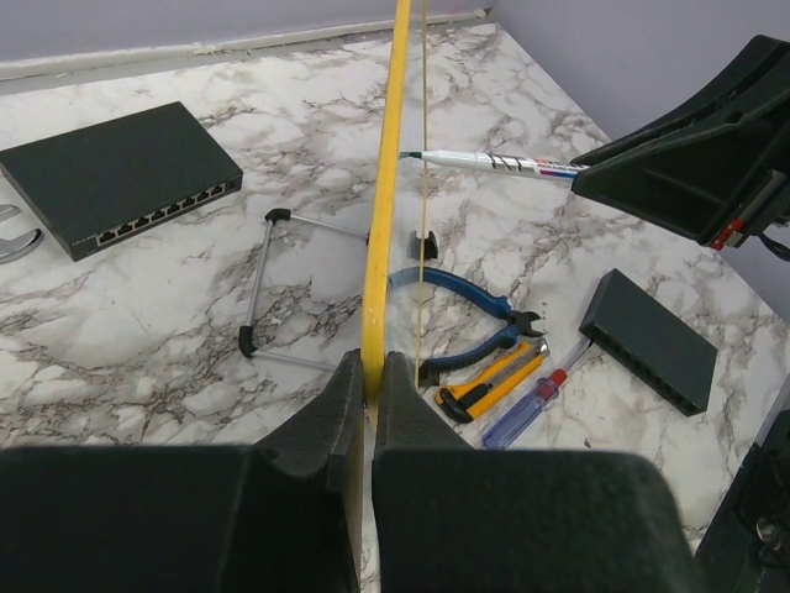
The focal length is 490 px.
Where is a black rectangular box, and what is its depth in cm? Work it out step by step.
Location: (103, 182)
Edges: (32, 209), (207, 132)
Size in the image = √((207 - 32)² + (209 - 132)²) = 191 px
Real size ≈ 16.1 cm
Distance from the camera = focal length · real size / size in the image = 490 · 16.1 / 191 = 41.3 cm
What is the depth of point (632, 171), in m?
0.258
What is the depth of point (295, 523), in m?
0.051
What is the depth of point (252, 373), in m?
0.384
